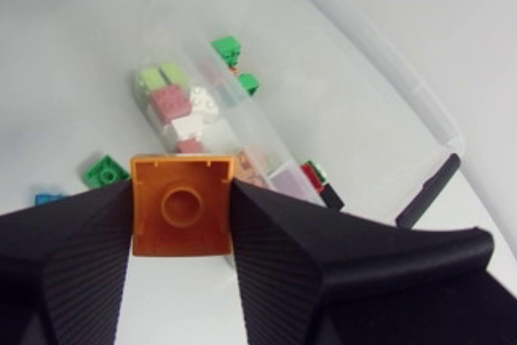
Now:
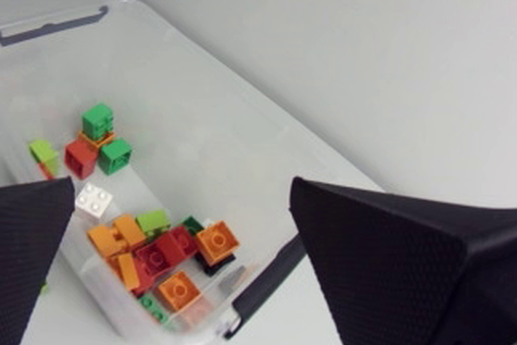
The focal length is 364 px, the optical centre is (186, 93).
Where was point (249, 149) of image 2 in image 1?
[382, 97]
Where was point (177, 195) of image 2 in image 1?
[298, 136]
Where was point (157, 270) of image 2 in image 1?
hidden
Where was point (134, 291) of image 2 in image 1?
hidden
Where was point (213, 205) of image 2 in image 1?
[331, 148]
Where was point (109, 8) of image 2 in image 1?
out of view
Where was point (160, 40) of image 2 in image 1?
out of view
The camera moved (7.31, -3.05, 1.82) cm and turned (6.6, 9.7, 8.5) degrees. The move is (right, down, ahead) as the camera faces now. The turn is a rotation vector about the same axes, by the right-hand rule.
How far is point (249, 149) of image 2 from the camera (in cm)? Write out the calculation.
Same point in image 1: (382, 97)
Lens distortion: too large to triangulate
Depth by eye ≈ 30.2 cm
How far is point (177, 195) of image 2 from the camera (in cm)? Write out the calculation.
Same point in image 1: (298, 136)
Lens distortion: small
With the camera's turn undone = (298, 136) rotated by (-6.6, -9.7, -8.5) degrees = (243, 164)
Parallax in x = 243 − 177 = 66 px
Pixels from centre = 243 − 186 = 57 px
Depth = (focal length × move right − pixels from centre × move ahead) ÷ parallax = (364 × 7.31 − 57 × 1.82) ÷ 66 = (2660.84 − 103.74) ÷ 66 = 2557.1 ÷ 66 = 38.7 cm
